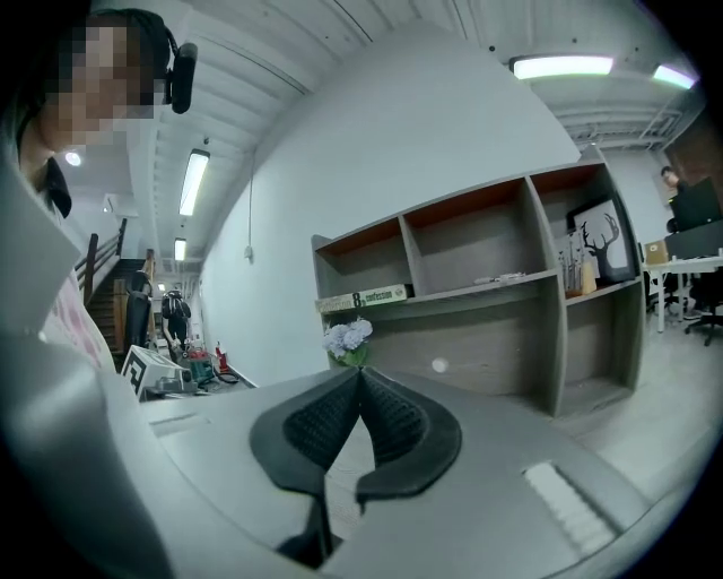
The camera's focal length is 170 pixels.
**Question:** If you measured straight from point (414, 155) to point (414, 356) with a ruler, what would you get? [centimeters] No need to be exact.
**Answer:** 71 cm

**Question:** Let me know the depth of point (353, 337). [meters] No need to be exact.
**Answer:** 0.40 m

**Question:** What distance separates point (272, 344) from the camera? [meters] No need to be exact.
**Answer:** 1.13 m

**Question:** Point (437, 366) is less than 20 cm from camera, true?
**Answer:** No

